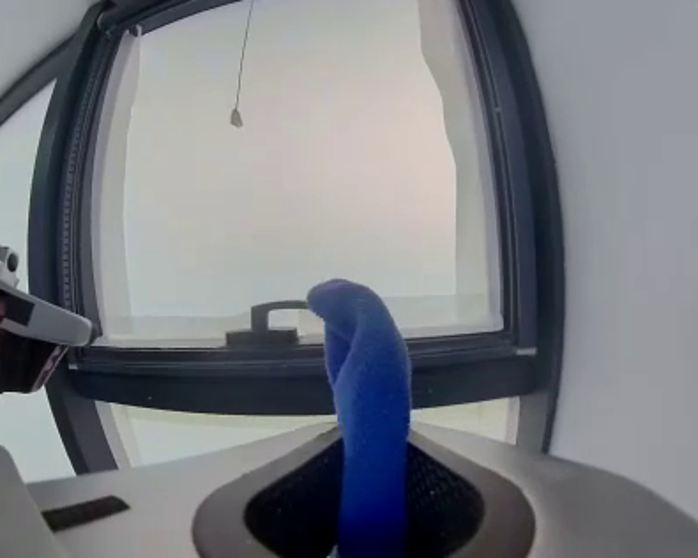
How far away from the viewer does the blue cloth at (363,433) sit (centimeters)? ~8.0cm
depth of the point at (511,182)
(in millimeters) ~322mm
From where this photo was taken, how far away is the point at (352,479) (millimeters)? ~72mm
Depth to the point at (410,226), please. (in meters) ~0.390m
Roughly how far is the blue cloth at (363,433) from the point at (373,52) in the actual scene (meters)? ~0.551m
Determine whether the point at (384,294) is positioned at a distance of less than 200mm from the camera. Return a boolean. False
